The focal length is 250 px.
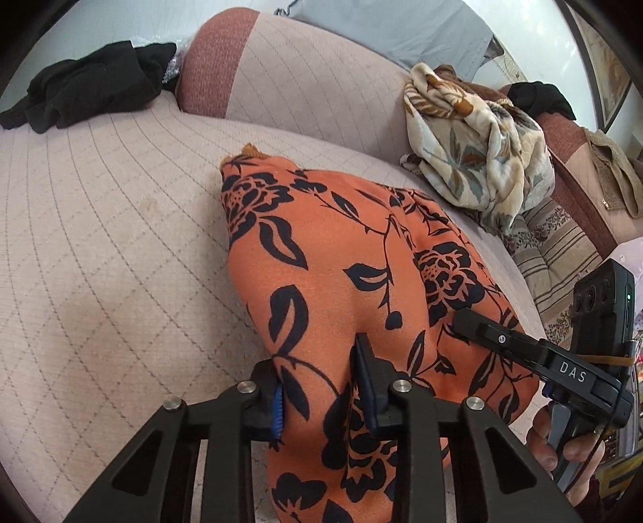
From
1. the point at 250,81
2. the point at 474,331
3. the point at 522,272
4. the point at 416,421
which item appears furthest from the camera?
the point at 522,272

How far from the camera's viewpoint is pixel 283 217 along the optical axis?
12.7 centimetres

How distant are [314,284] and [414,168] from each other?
0.482 m

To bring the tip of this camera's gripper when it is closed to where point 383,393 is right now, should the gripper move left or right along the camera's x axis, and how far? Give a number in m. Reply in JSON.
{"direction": "right", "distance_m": 0.022}

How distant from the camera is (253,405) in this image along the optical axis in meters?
0.074

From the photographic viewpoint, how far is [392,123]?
420 millimetres

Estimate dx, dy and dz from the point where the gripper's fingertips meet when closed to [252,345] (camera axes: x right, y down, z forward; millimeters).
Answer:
(-44, 11, 20)

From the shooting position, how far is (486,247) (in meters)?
0.436

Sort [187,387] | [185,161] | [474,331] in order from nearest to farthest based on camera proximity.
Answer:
[187,387]
[474,331]
[185,161]

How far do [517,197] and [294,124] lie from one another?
451 millimetres

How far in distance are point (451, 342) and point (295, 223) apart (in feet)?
0.462

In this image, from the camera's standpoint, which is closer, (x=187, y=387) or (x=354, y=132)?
(x=187, y=387)

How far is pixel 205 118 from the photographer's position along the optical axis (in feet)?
0.971

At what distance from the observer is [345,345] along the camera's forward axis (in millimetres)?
104

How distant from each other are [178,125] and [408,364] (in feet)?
1.253

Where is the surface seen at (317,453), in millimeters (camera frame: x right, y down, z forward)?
(-1, 70, 78)

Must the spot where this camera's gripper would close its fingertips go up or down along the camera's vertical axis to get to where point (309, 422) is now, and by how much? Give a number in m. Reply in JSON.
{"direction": "down", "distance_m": 0.020}

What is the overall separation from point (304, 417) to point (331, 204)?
118 mm

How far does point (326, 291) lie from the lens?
0.365 feet

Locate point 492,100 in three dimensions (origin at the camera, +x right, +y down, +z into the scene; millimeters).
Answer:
(432, -435, 380)

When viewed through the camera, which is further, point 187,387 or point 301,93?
point 301,93

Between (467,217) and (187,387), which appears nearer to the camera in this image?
(187,387)

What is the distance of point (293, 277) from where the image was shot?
0.108 metres

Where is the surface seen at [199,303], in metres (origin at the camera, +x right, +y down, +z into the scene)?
(-0.080, 0.018, 0.149)

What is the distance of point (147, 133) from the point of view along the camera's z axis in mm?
215

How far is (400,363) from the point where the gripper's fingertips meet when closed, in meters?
0.050

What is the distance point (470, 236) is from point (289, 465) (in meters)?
0.486
